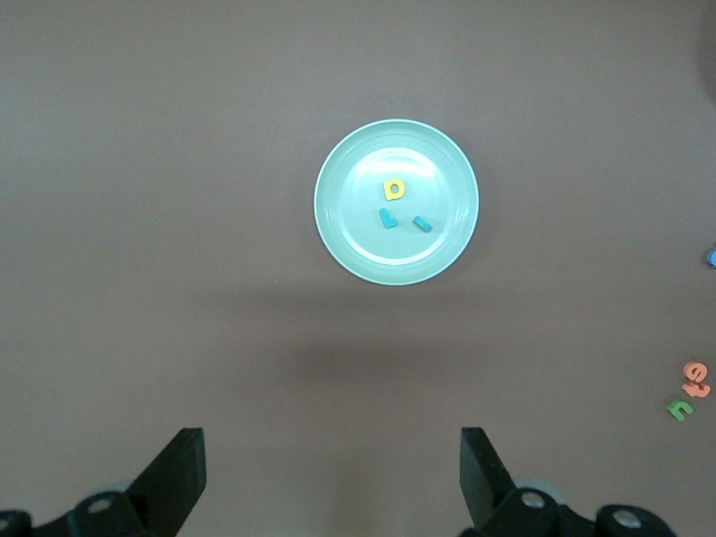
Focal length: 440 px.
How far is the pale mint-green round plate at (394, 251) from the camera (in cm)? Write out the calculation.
Real size ≈ 19.9 cm
Edges: (396, 119), (396, 284)
Size in the image = 284 − 119 = 165 px
Distance = focal length × real size ÷ size in the image = 440 × 19.9 ÷ 165 = 53.1 cm
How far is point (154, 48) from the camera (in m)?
0.52
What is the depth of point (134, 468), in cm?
62.3
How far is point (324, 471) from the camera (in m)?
0.61
